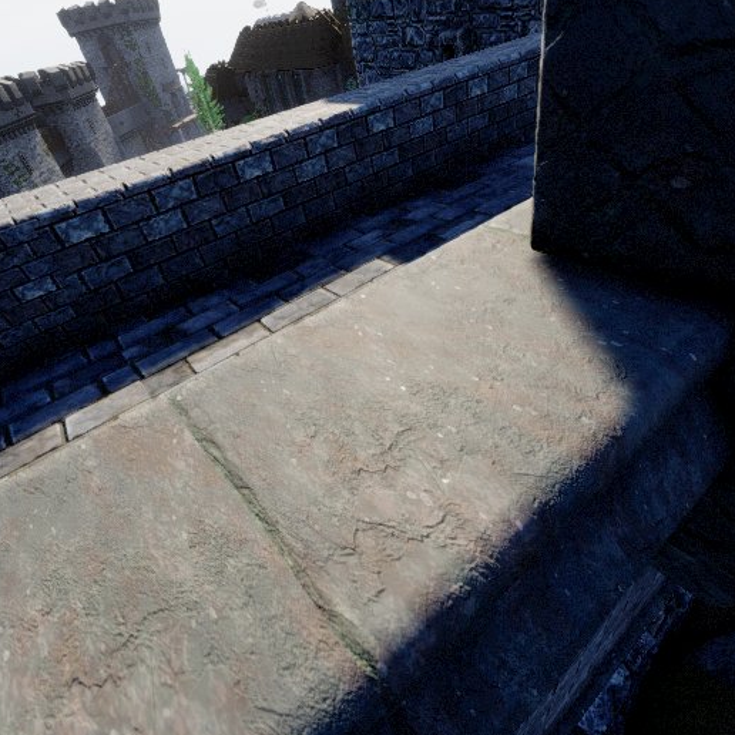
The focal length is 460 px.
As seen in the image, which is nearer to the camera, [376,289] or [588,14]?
[588,14]

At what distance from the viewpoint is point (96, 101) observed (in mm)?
62974

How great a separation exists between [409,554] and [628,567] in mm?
679

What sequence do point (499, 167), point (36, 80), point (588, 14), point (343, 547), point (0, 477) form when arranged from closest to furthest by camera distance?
point (343, 547), point (588, 14), point (0, 477), point (499, 167), point (36, 80)

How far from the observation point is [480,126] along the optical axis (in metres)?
5.72

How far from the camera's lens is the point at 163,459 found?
1109mm

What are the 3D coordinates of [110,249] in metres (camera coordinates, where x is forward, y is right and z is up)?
(3.78, -2.09, 0.95)

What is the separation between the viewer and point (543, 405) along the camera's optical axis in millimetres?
1040

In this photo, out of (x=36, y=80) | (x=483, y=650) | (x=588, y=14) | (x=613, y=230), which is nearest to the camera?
(x=483, y=650)

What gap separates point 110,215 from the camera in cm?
368

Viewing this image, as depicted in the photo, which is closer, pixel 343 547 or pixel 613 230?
pixel 343 547

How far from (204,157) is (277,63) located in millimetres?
49836

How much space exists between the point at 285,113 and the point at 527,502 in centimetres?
525

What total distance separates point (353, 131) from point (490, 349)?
4.20 metres

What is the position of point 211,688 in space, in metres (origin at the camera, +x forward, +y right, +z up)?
(0.69, -0.24, -0.50)

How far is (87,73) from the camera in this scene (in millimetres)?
60114

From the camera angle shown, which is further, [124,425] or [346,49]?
[346,49]

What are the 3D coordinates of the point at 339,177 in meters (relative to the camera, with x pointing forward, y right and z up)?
(4.80, -0.28, 1.96)

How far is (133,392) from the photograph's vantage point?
320 cm

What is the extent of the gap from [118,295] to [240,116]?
67.5 meters

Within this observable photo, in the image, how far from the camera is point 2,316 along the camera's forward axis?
3512mm

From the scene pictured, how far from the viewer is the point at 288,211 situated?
4.60 meters

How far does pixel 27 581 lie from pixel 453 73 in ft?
19.6
